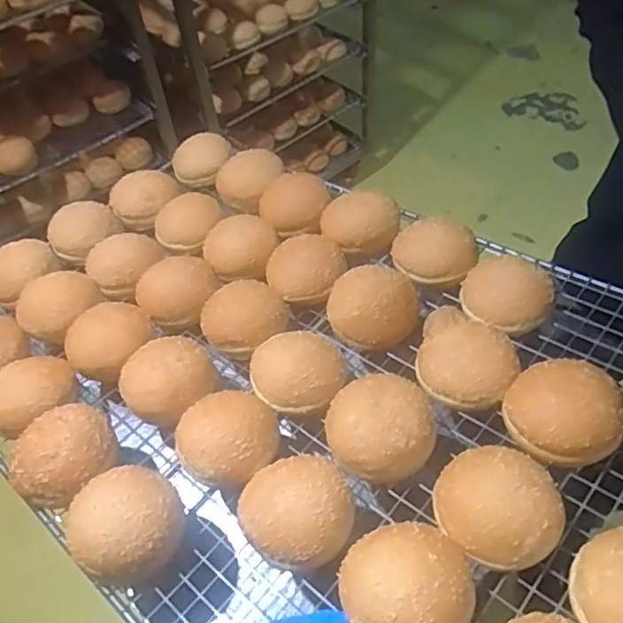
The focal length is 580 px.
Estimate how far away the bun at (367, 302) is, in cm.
61.5
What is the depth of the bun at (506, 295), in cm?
59.7
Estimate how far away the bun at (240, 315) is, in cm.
63.3
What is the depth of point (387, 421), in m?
0.50
